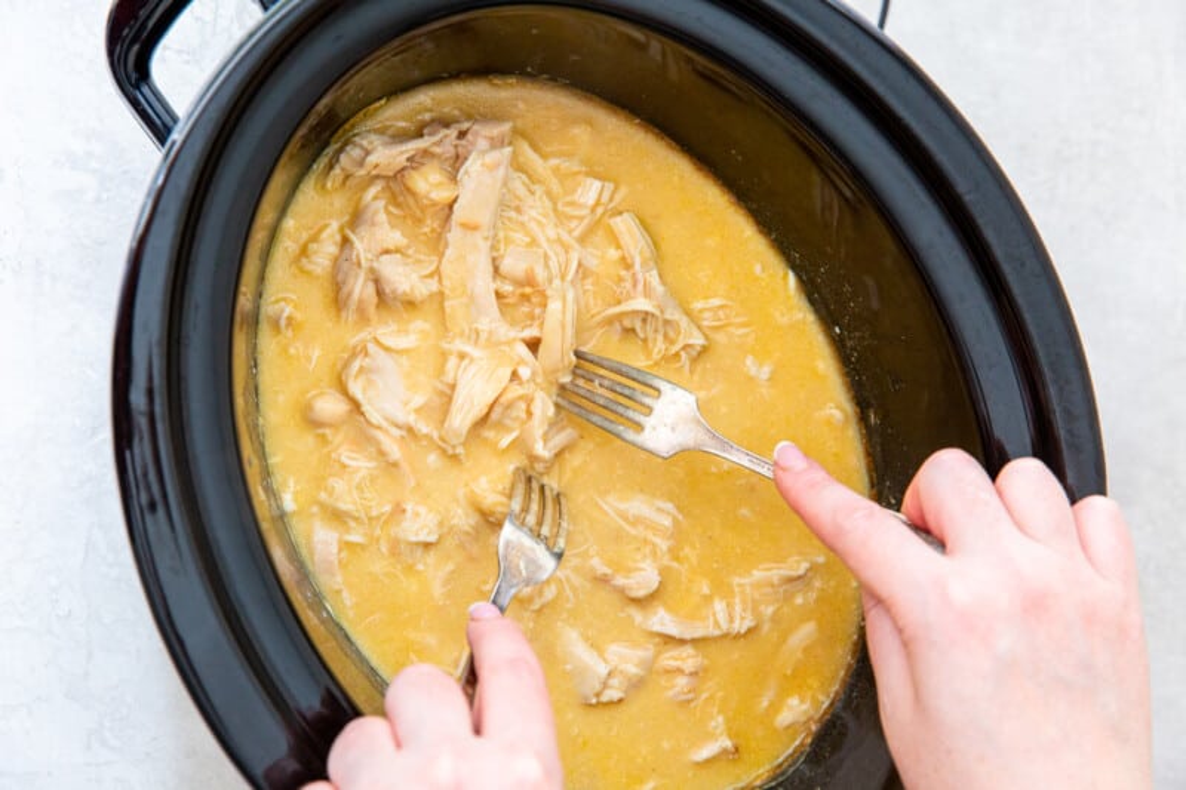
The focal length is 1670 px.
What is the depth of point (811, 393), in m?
0.672
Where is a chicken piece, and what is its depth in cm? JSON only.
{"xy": [473, 243], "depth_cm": 63.7}
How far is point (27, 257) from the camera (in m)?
0.654
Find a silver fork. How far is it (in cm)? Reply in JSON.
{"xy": [660, 418], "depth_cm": 63.0}
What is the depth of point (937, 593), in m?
0.520
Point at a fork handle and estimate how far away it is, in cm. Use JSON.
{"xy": [768, 473], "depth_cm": 60.6}
